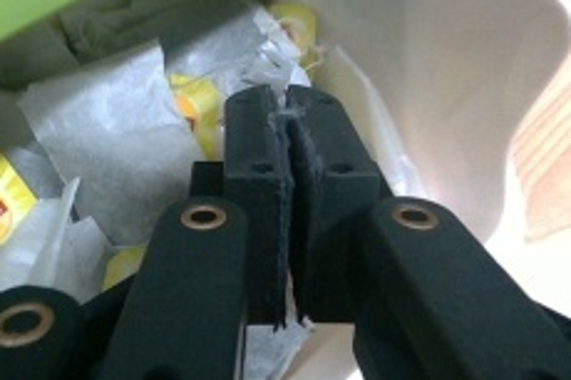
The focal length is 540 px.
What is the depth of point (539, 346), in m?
0.052
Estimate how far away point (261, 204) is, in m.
0.081
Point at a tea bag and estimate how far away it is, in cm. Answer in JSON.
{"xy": [112, 132], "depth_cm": 13.4}
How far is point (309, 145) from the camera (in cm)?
9.0
